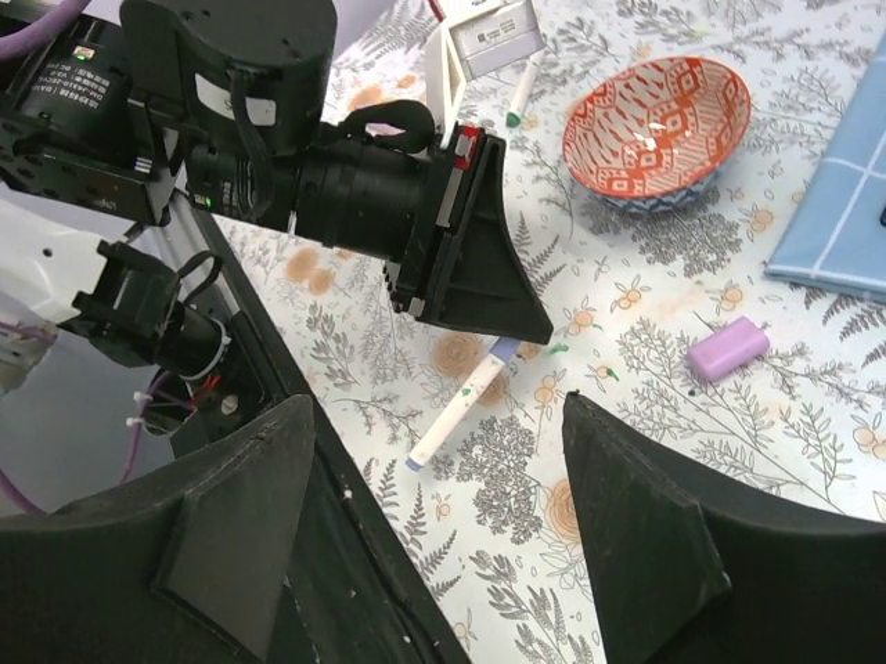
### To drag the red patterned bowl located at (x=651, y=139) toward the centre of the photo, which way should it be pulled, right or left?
left

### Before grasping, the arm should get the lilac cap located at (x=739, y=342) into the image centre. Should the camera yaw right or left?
right

